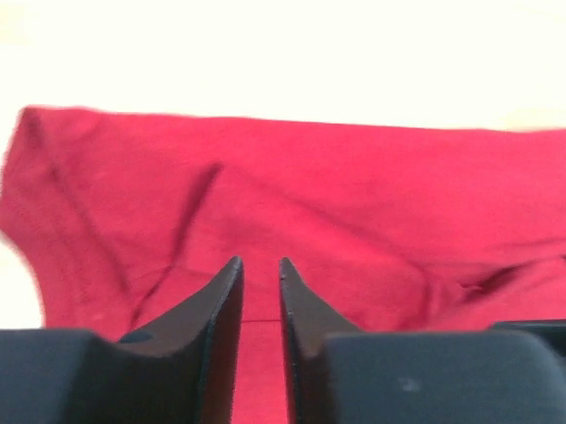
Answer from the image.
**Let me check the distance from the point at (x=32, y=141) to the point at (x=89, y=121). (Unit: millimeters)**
Straight line: 32 millimeters.

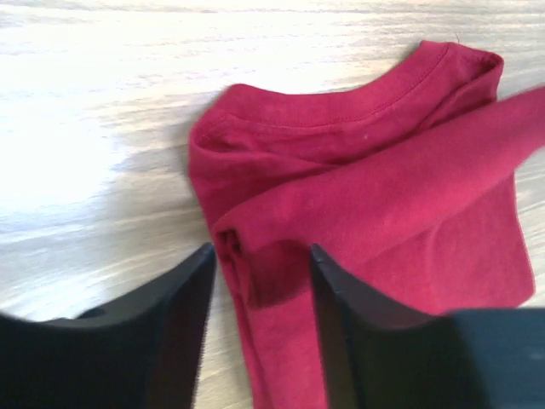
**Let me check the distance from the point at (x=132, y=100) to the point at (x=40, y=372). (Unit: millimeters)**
Straight line: 155 millimeters.

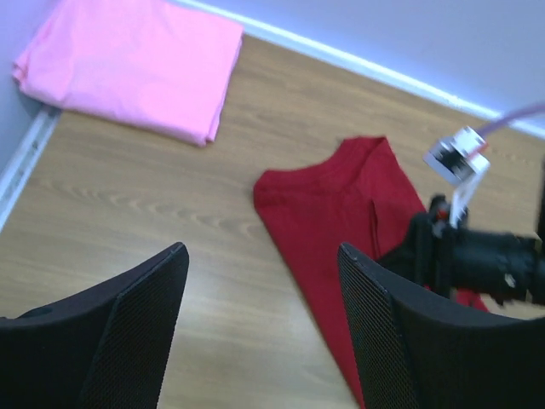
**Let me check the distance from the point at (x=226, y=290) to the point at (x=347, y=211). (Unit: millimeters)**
Straight line: 190 millimeters.

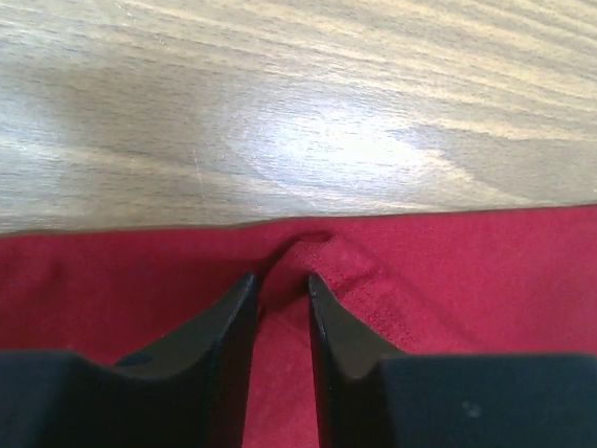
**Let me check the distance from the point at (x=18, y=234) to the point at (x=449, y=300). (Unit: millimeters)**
Straight line: 178 millimeters.

